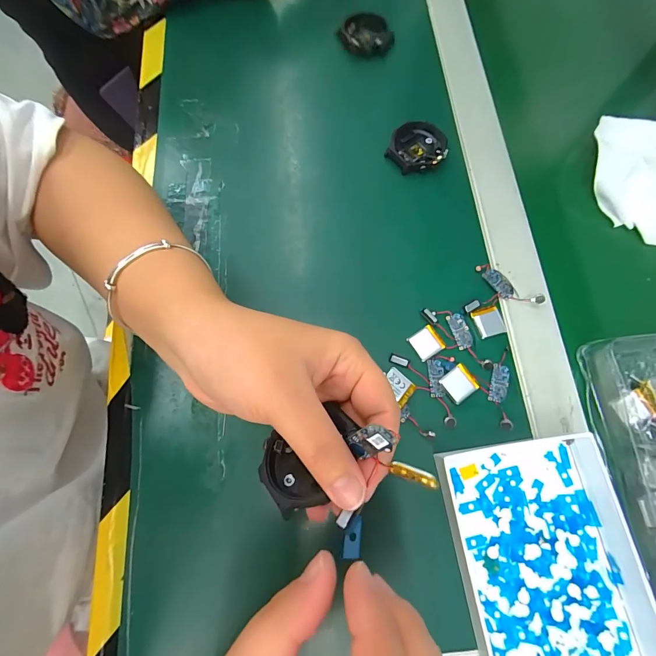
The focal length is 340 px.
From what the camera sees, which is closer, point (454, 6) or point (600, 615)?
point (600, 615)

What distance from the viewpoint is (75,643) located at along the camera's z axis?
28.2 cm

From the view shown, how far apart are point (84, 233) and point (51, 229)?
0.105 ft

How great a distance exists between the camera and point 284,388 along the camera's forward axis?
0.462 ft

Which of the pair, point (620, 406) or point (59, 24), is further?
point (59, 24)

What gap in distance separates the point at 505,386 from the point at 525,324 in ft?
0.17

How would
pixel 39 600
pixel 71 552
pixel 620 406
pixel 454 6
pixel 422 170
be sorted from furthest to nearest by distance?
1. pixel 454 6
2. pixel 422 170
3. pixel 620 406
4. pixel 71 552
5. pixel 39 600

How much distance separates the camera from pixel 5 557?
17.7cm

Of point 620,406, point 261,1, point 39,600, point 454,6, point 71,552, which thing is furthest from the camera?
point 454,6

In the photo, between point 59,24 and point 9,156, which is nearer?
point 9,156

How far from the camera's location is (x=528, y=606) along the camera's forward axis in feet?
0.69

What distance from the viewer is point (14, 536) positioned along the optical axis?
18.5 cm

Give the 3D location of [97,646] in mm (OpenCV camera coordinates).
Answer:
(-138, 190, 202)

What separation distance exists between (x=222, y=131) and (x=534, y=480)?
38.4cm

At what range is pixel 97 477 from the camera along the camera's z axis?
0.25m

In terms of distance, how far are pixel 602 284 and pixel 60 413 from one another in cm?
46.3

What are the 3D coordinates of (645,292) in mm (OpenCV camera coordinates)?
(282, -32, 301)

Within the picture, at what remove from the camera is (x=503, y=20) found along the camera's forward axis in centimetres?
51.5

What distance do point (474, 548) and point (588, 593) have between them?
70mm

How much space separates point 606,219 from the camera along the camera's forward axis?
0.996 feet

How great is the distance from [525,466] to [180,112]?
417mm

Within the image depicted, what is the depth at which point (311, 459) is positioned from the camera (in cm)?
13.7

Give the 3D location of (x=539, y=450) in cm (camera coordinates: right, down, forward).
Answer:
(14.7, 8.5, 23.5)
